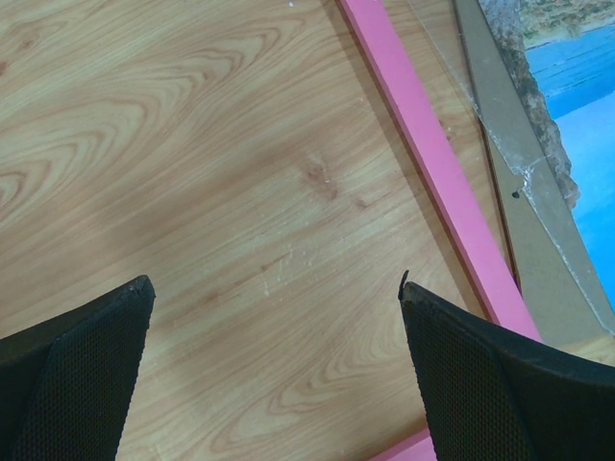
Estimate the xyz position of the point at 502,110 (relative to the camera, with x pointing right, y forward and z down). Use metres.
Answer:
(0.132, 0.292, -0.081)

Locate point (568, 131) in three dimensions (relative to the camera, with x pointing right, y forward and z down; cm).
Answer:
(17.9, 29.8, -6.9)

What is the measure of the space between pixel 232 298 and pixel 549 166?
0.233 m

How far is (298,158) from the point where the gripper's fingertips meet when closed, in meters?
0.139

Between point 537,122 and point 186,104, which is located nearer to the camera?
point 186,104

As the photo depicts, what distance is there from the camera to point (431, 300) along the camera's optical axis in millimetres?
123

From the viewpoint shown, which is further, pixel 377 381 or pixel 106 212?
pixel 377 381

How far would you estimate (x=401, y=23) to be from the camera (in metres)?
0.285

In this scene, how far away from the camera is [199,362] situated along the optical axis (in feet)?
0.843

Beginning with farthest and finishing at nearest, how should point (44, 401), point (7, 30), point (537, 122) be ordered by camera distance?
point (537, 122) > point (7, 30) > point (44, 401)

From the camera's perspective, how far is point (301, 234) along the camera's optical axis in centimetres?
27.0

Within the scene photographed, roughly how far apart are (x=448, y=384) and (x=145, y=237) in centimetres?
20.3

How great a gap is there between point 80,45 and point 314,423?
28.3cm

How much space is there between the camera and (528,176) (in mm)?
293

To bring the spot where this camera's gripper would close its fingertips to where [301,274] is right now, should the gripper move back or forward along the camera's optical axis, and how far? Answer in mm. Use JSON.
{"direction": "forward", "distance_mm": 121}

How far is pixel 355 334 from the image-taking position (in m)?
0.274

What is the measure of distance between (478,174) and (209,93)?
0.614ft

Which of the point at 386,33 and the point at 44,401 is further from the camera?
the point at 386,33

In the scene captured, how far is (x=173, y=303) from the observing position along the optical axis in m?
0.255

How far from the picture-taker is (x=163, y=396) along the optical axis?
25.3cm

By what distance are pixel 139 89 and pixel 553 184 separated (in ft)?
0.927

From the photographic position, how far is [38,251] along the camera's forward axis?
242mm

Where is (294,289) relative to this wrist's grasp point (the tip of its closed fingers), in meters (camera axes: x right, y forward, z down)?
(0.003, 0.120, 0.018)

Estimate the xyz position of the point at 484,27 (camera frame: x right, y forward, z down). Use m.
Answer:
(0.121, 0.292, -0.139)

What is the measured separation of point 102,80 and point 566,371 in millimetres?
275

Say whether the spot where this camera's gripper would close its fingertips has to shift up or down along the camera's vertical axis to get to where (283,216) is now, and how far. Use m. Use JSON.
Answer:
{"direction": "up", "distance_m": 0.029}

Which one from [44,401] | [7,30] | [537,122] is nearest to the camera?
[44,401]
